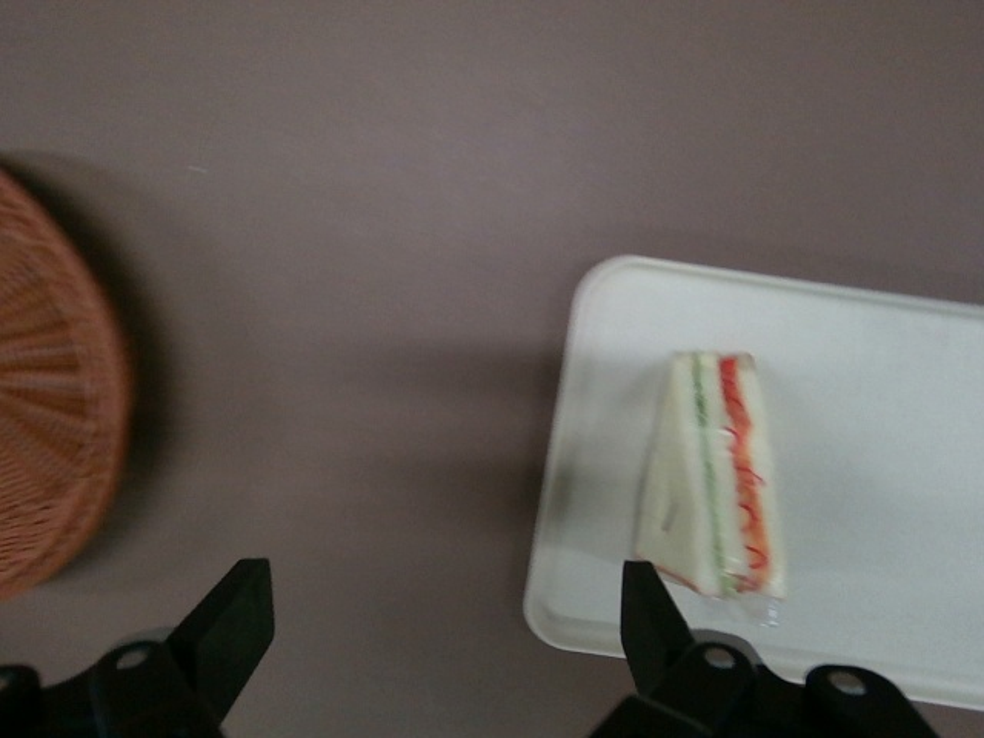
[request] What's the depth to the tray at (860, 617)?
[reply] 16.0 in.
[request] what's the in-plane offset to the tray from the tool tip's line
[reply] Right 10.3 in, then down 5.9 in.
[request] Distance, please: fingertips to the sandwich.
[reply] 8.0 in.
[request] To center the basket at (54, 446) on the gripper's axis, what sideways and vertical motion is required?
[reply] Left 10.9 in, then down 1.2 in.
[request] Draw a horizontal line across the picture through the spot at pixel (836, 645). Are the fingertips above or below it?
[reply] Above.
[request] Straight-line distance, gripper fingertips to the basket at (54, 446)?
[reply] 14.1 in.
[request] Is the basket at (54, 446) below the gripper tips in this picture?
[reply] No.
